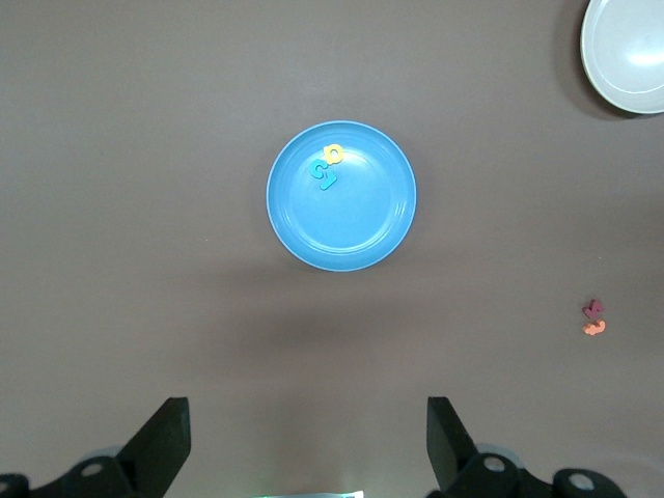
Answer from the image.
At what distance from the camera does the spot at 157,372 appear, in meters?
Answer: 0.595 m
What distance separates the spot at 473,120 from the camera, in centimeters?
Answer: 53.9 cm
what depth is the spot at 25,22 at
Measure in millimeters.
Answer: 495 mm
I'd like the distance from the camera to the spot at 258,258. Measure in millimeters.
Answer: 567 mm
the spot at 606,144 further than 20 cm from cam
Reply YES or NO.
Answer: YES
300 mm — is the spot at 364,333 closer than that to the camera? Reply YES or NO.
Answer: NO
